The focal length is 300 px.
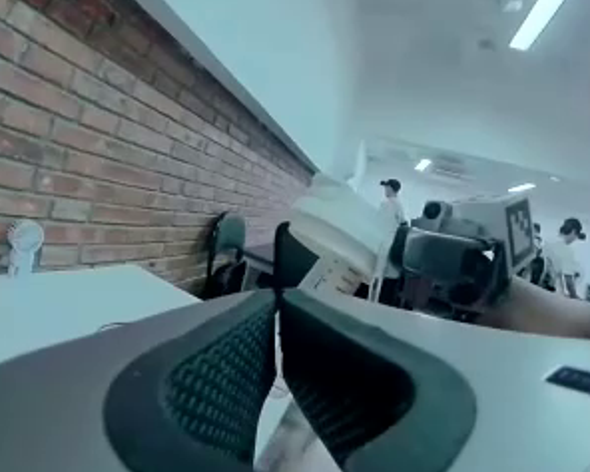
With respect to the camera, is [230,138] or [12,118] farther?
[230,138]

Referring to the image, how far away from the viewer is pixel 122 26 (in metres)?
0.517

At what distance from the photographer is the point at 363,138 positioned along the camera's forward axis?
10.668 feet

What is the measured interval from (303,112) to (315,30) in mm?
468

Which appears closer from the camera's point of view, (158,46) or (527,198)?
(527,198)

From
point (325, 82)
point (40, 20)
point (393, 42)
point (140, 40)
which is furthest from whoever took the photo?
point (393, 42)

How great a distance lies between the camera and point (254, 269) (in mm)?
1652

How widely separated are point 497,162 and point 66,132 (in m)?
3.596

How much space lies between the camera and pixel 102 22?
46.7cm

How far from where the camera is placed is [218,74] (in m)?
0.843

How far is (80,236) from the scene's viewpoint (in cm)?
66.6

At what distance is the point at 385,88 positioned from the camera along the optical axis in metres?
3.039

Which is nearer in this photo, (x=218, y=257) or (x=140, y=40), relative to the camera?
(x=140, y=40)

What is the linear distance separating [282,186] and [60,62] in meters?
1.709

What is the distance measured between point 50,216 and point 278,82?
97.6 cm

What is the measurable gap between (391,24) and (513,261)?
3.021 meters

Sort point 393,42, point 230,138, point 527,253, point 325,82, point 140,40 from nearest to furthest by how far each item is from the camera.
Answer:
point 527,253 < point 140,40 < point 230,138 < point 325,82 < point 393,42

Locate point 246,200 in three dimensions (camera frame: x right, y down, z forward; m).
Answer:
(-0.259, -0.184, 1.585)

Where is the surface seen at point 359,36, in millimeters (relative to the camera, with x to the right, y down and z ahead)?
(692, -1933, 2521)

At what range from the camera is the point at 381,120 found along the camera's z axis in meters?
3.148

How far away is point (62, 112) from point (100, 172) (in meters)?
0.189

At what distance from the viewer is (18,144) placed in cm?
43.0

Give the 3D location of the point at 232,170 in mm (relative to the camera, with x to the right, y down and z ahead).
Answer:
(-284, -290, 1320)
